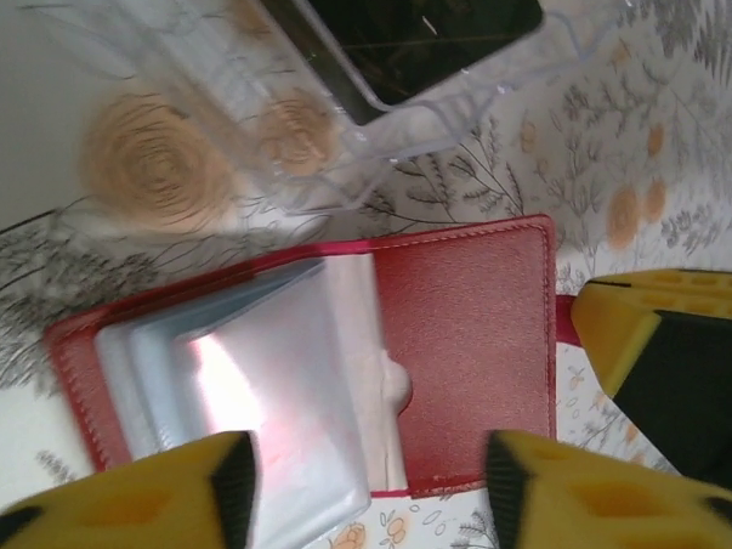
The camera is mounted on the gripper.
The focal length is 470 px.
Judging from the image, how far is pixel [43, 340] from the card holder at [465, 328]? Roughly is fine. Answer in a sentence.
Pixel [43, 340] and the card holder at [465, 328] sit about 12 cm from each other.
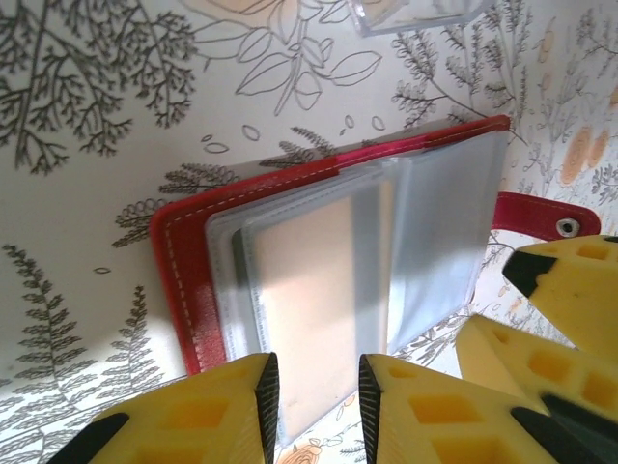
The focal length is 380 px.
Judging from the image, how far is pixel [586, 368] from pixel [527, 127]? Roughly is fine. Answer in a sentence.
Pixel [586, 368] and pixel [527, 127] sit about 13 cm from each other.
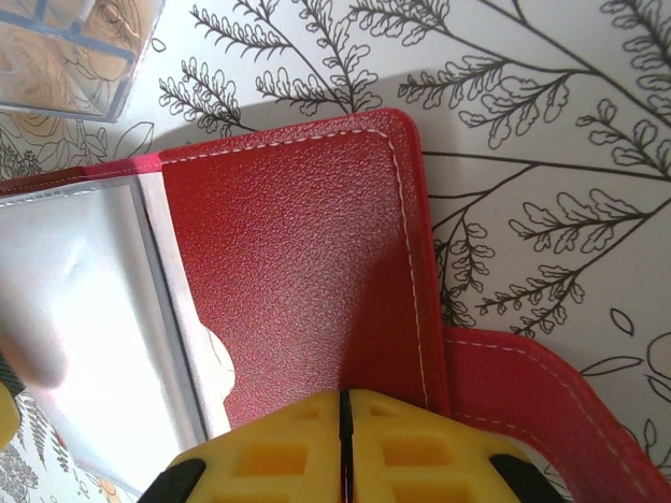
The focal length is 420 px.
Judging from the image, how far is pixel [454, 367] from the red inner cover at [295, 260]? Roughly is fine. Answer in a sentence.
Pixel [454, 367] and the red inner cover at [295, 260] sit about 4 cm from each other.
